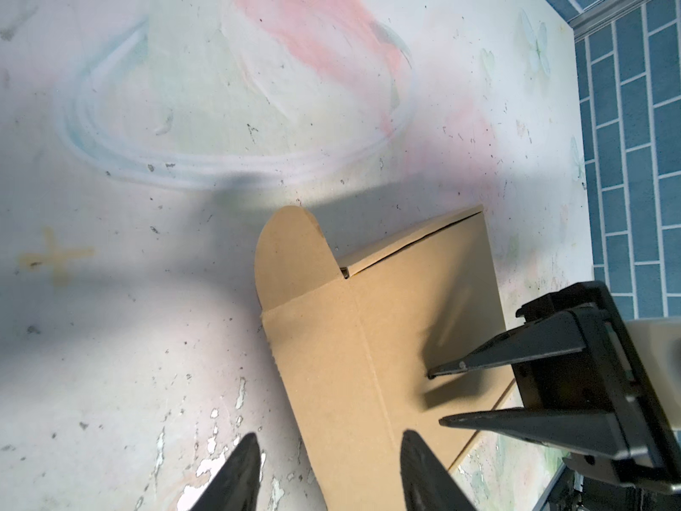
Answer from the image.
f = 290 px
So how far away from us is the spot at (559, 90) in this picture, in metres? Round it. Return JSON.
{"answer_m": 0.54}
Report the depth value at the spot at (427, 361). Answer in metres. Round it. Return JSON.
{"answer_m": 0.18}
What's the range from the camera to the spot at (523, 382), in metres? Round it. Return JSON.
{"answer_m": 0.19}
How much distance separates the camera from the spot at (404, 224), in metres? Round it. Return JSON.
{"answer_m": 0.26}
